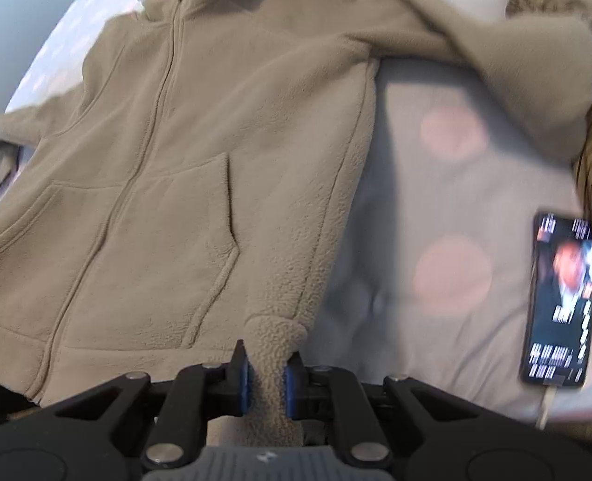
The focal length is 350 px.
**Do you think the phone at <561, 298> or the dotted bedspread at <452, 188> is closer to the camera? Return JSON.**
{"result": "phone"}

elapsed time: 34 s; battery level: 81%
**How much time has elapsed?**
34 s

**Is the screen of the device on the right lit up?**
Yes, it is lit.

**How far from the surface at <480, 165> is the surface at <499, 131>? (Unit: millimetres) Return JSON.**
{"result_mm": 50}

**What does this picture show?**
A black gripper pinches the edge of a tan zip-up fleece jacket spread on a bed with pink-dotted bedding, with a phone lying to the right.

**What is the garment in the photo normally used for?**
Wearing to keep warm

